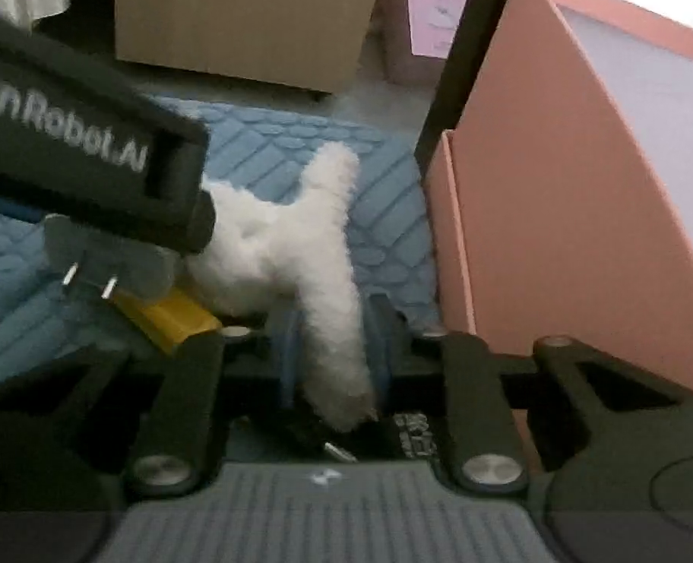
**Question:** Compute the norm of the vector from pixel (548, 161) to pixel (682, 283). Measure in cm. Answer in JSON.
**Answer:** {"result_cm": 7.3}

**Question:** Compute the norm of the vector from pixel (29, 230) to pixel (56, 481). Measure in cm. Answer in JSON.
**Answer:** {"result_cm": 17.8}

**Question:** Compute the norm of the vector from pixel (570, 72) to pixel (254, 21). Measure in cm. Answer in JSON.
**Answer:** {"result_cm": 76.6}

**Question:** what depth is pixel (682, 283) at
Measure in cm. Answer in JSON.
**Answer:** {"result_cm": 9.4}

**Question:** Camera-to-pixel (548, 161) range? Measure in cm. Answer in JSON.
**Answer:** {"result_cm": 15.7}

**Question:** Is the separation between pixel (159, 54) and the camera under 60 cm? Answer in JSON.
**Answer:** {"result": false}

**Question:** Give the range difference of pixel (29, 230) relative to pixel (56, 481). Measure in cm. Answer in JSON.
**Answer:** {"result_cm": 14.5}

